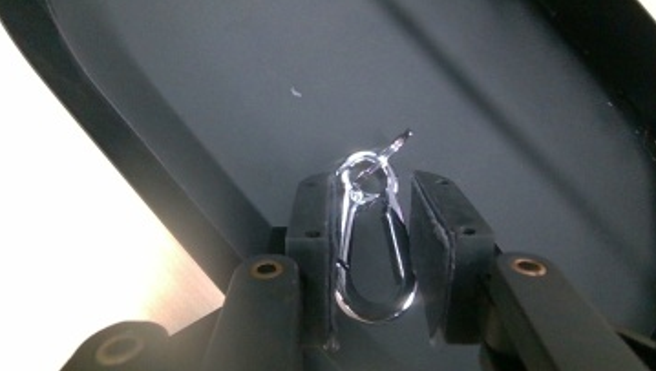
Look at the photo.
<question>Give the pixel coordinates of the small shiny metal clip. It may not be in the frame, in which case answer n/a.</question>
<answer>(370, 238)</answer>
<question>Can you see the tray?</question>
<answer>yes</answer>
